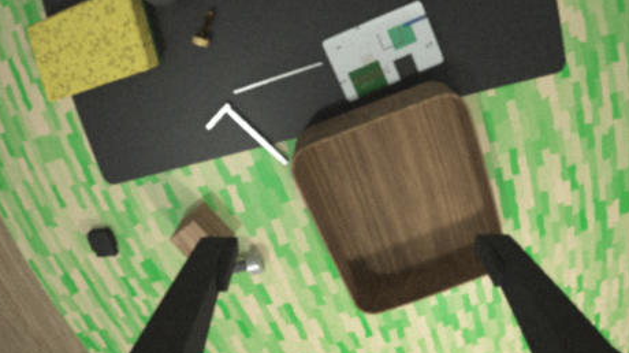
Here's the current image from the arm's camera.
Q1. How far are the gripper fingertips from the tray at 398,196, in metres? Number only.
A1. 0.287

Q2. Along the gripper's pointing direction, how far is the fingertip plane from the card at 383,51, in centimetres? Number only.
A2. 26.1

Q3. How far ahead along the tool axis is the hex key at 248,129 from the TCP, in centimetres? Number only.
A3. 25.8

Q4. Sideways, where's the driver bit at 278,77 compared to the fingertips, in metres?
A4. 0.044 to the left

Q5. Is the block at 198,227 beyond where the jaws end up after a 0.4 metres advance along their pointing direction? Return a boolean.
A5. false

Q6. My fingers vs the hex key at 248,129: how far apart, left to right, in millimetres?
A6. 70 to the left

